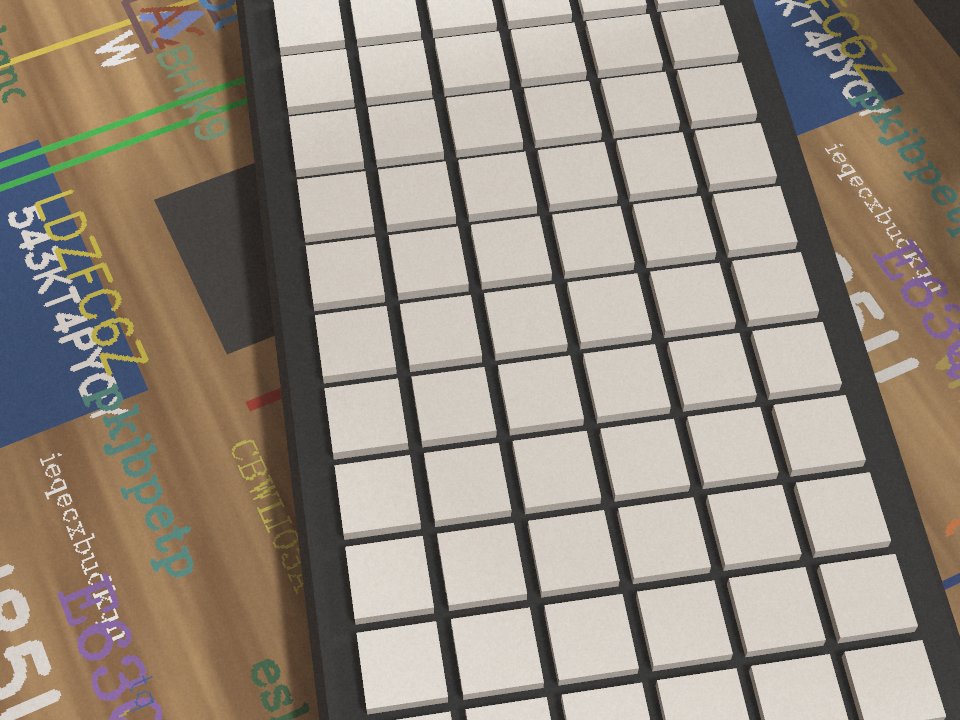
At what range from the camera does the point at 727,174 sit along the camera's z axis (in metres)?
0.400

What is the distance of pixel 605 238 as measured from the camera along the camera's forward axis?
1.279 ft

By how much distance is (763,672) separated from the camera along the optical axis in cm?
33.6

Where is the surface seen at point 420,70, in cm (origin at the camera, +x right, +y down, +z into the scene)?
(-1.4, -7.0, 41.5)

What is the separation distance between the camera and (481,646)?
1.110 feet

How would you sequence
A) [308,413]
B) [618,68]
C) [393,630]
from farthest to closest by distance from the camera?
[618,68] > [308,413] > [393,630]

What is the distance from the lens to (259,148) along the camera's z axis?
1.335 ft

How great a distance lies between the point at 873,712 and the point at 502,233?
0.440 feet

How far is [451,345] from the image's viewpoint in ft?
1.229

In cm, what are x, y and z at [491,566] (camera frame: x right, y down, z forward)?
(0.2, 4.2, 34.7)

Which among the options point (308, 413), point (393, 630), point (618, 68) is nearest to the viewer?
point (393, 630)

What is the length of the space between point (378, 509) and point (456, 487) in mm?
17

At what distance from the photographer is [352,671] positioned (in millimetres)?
339

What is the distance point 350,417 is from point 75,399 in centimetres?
6.7

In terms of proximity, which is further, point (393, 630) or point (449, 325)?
point (449, 325)

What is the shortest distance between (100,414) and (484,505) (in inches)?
3.67

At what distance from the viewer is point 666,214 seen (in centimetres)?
39.3

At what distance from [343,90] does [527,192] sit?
0.175ft

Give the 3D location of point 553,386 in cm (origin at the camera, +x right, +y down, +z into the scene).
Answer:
(1.6, 0.6, 36.9)

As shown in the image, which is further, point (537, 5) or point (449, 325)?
point (537, 5)

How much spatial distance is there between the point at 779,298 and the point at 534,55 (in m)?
0.089

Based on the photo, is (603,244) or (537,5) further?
(537,5)

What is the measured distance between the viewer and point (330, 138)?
404 millimetres
